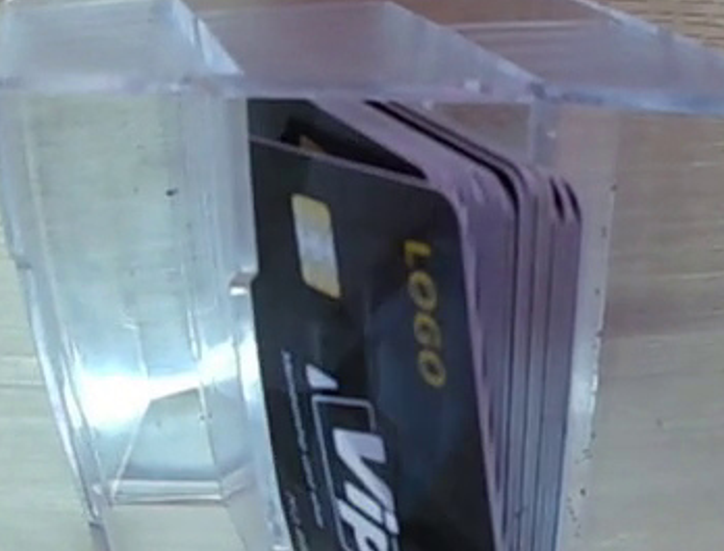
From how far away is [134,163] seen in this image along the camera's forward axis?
14.8 cm

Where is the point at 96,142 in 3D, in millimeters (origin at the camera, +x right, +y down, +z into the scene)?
(-47, -22, 147)

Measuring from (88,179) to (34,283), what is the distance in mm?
26

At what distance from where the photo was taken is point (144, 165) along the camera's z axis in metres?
0.15

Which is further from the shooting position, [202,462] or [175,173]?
[202,462]

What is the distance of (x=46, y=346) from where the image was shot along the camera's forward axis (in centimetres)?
16.7

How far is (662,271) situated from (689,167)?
0.02m

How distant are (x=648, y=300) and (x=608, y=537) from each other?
0.214ft

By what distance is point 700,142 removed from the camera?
0.15 meters

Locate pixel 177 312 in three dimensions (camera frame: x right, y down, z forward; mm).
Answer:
(-35, 7, 162)

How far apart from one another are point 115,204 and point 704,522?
5.95 inches

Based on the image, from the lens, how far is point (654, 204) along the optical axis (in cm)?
15.5

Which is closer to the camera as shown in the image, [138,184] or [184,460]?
[138,184]

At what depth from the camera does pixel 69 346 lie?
16.7 cm

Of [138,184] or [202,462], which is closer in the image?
[138,184]

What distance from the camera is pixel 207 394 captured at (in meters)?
0.17

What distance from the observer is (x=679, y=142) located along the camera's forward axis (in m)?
0.15

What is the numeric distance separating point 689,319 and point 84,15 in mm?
127

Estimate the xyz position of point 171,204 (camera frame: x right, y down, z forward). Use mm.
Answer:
(-34, -12, 151)

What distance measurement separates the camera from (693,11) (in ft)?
0.45

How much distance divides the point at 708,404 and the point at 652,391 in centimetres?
1.5
